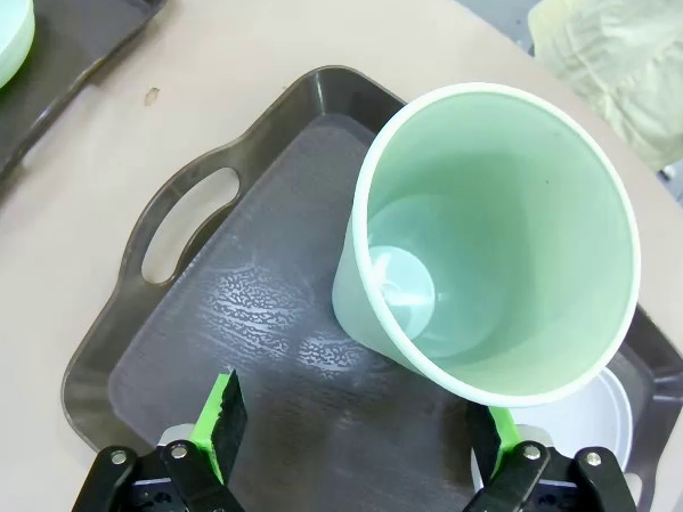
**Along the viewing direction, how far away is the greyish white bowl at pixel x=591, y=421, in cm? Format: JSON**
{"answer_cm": 25.0}

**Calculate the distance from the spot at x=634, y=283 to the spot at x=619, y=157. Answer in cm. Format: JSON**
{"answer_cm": 28.2}

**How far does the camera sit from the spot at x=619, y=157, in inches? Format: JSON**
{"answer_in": 12.1}

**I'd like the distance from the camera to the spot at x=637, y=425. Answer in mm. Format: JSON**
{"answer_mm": 260}

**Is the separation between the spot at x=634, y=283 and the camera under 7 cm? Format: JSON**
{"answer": false}

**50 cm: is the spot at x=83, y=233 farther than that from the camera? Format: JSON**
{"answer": false}

